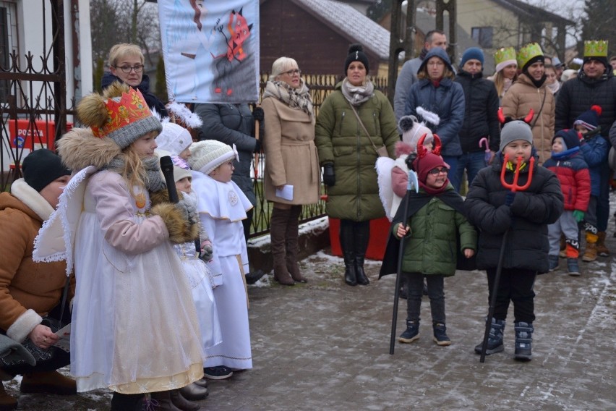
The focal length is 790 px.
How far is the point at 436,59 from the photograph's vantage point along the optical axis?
24.7ft

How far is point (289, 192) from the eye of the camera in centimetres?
743

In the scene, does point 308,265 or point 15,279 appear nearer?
point 15,279

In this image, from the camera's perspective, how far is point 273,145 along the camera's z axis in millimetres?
7375

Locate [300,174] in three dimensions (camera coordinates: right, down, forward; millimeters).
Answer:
(-73, -293, 7555)

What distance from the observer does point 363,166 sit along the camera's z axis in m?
7.67

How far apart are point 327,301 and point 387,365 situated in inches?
68.8

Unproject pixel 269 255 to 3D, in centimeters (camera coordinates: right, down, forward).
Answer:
(-39, 51, 796)

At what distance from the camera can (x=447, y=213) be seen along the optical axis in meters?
5.78

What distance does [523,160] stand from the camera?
5465 mm

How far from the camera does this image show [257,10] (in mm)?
6824

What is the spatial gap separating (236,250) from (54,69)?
1.95m

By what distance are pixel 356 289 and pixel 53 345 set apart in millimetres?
3769

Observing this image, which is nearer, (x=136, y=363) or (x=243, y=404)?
(x=136, y=363)

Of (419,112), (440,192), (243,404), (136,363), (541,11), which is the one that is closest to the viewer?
(136,363)

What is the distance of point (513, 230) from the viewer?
5.46 m

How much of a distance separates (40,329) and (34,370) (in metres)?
0.50

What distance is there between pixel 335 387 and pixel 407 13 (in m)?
6.92

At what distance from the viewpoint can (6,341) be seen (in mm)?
3930

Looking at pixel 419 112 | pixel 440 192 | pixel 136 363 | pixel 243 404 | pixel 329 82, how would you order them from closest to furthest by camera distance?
pixel 136 363 < pixel 243 404 < pixel 440 192 < pixel 419 112 < pixel 329 82

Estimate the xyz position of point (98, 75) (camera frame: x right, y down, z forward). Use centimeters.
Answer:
(-576, -357, 2177)

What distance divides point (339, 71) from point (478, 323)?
106ft

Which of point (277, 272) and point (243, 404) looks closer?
point (243, 404)
